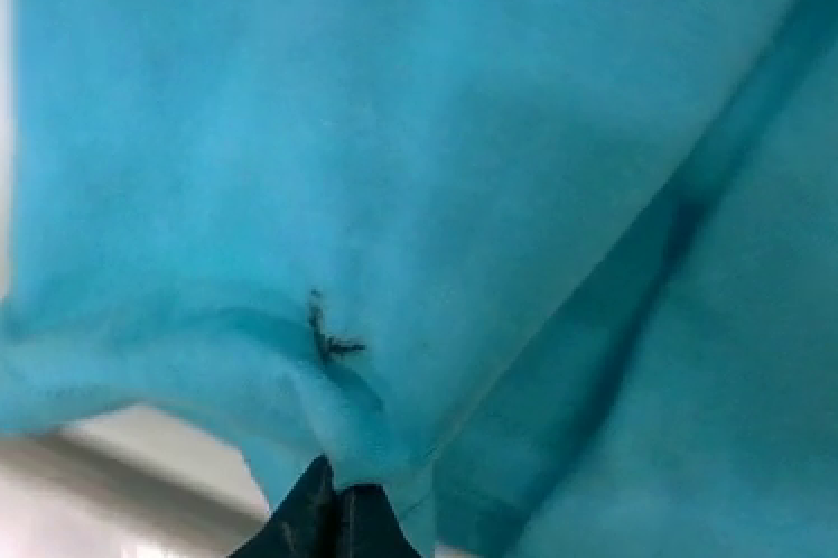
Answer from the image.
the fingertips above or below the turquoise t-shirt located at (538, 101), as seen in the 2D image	below
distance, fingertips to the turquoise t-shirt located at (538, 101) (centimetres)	6.9
